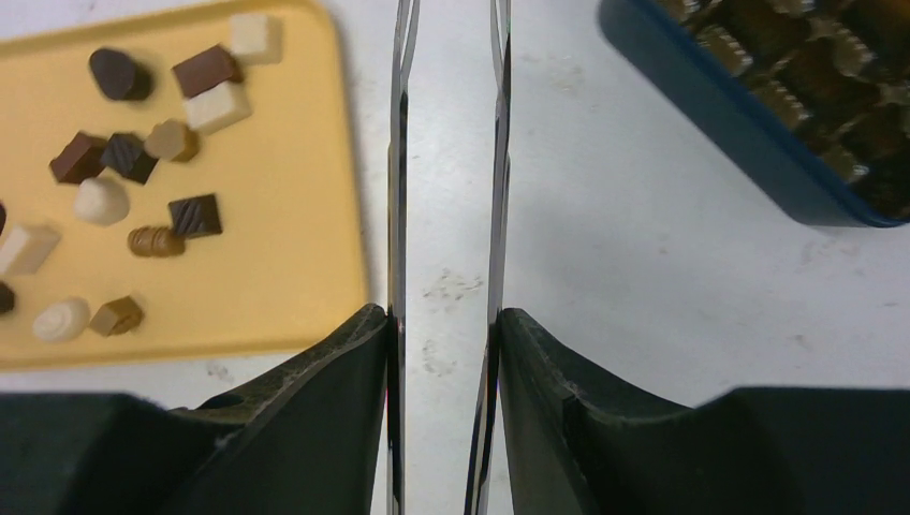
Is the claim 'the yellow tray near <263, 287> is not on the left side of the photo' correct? No.
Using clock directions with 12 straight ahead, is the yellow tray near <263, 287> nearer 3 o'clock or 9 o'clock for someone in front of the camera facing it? 3 o'clock.
